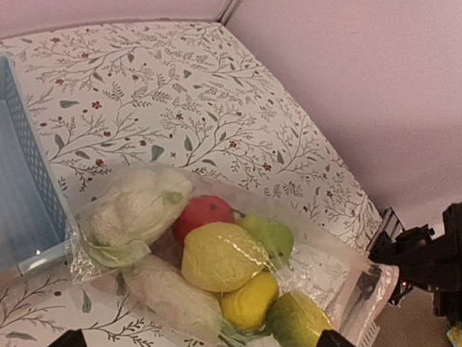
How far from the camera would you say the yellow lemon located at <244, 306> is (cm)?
About 26.7 centimetres from the camera.

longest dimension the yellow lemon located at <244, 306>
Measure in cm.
I make the yellow lemon located at <244, 306> about 5.9 centimetres.

